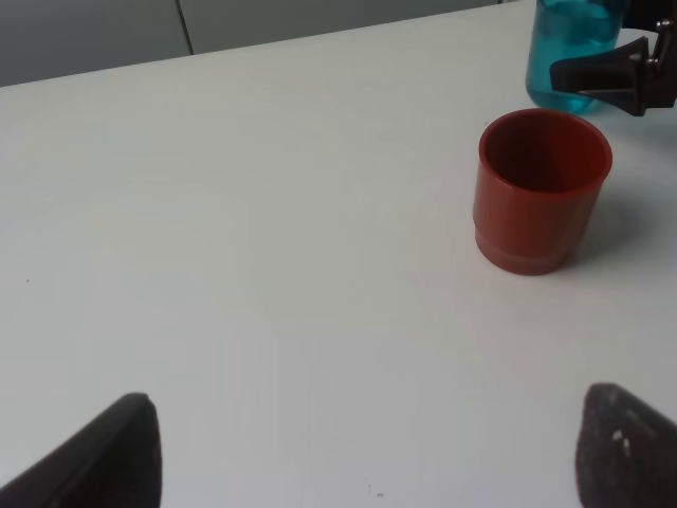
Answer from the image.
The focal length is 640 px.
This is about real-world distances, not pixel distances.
What is the Euclidean distance between the spot at pixel (284, 439) and the spot at pixel (289, 270)? -> I get 13.3cm.
Does the spot at pixel (335, 167) appear deeper in the image than the spot at pixel (509, 330)? Return a boolean. -> True
Tell me how far into the scene the spot at pixel (23, 288) sits, measured from the camera. -> Roughly 48.7cm from the viewpoint.
The spot at pixel (262, 323) vs the spot at pixel (350, 490): how much deeper into the scene is the first? -> By about 7.8cm.
I want to know how far the spot at pixel (289, 270) is from the camera. -> 48.4cm from the camera.
Please tell me the depth of the spot at pixel (284, 439) as seen from the camera. -> It's roughly 39.9cm from the lens.
Work out how far the spot at pixel (350, 490) is from the spot at pixel (23, 288). -> My estimate is 28.9cm.
